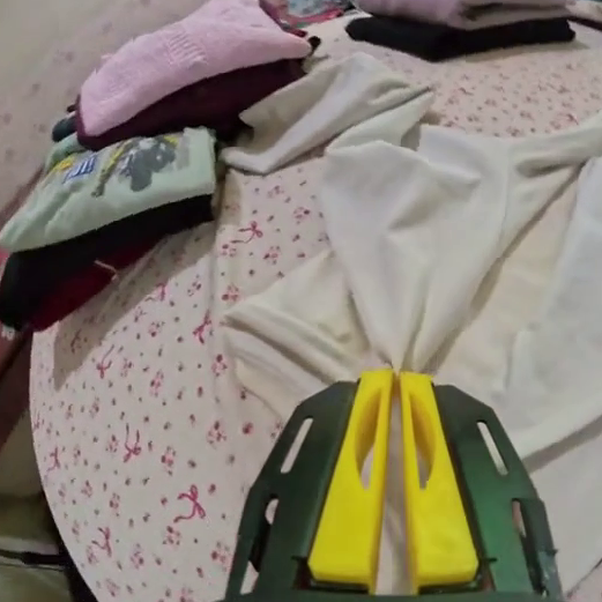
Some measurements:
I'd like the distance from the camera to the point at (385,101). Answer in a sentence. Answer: The point at (385,101) appears at a camera distance of 297 millimeters.
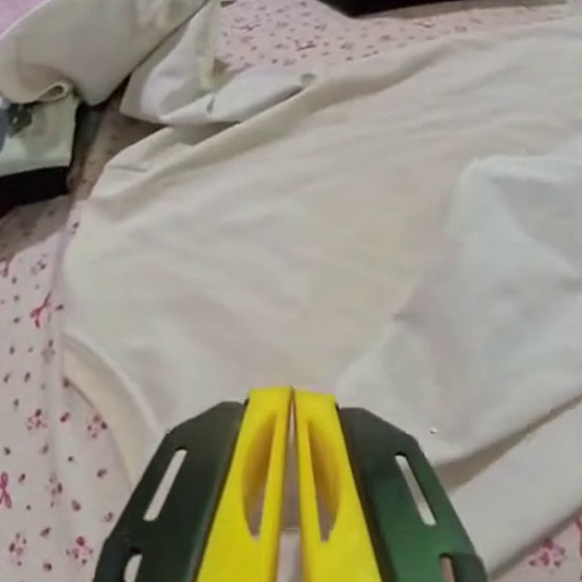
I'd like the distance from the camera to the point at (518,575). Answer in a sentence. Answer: The point at (518,575) appears at a camera distance of 146 millimeters.
